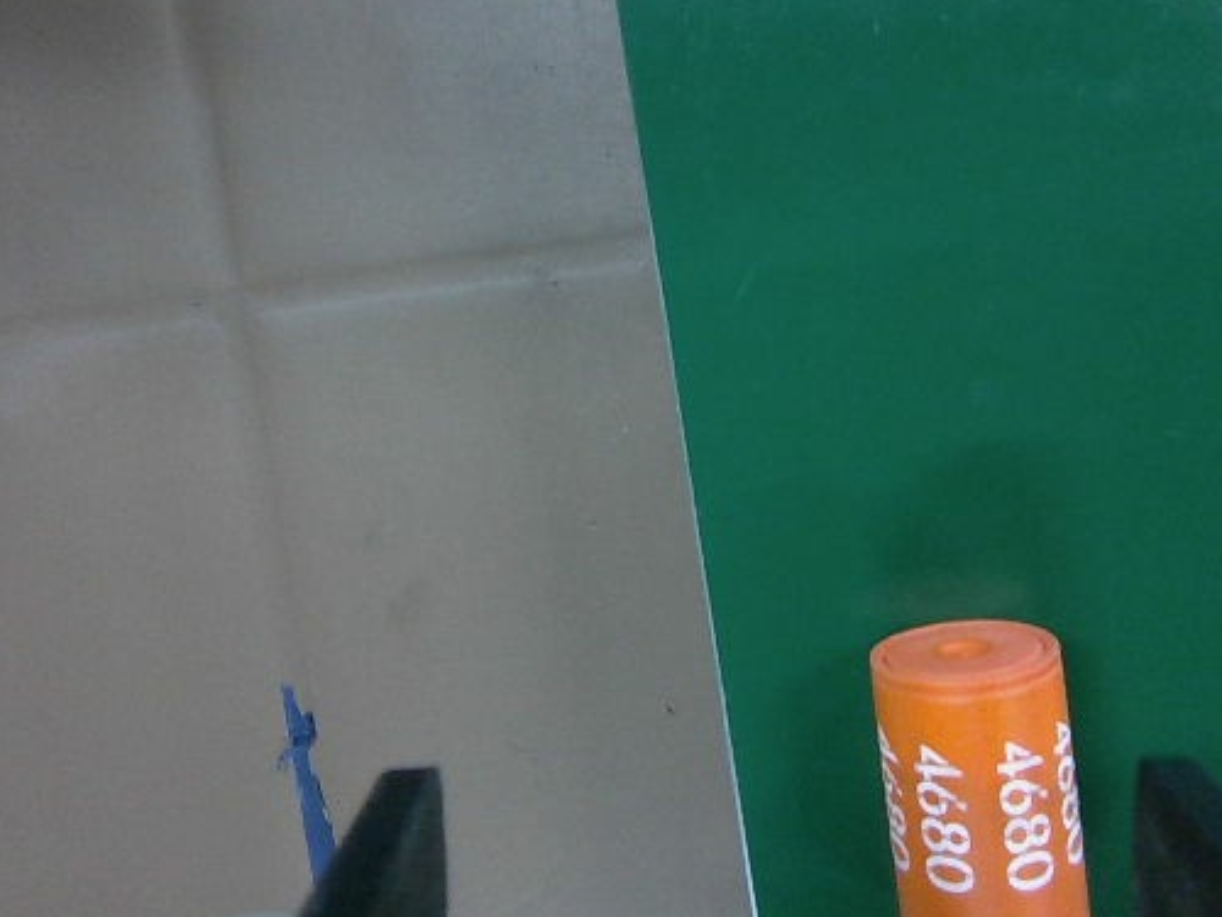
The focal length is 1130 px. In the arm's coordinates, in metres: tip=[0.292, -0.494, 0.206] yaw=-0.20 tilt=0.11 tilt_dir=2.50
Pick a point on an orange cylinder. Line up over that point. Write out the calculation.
Orange cylinder: pixel (983, 786)
Spot straight below the gripper: (798, 577)
Gap right in the picture ~ 0.039 m
Gap up in the picture ~ -0.029 m
Picture right, in the arm's axes = (cos(yaw), sin(yaw)) = (cos(-0.20), sin(-0.20)) = (0.980, -0.199)
Picture up, in the arm's axes = (-sin(yaw), cos(yaw)) = (0.199, 0.980)
Move = gap right * picture right + gap up * picture up = 0.039 * (0.980, -0.199) + (-0.029) * (0.199, 0.980) = (0.032, -0.036) m
New position = tip + move = (0.292, -0.494) + (0.032, -0.036) = (0.324, -0.530) m
Distance to move = sqrt(0.032**2 + (-0.036)**2) = 0.048 m
Lined up before moving (within 0.02 m)? 0.048 >= 0.02, so no
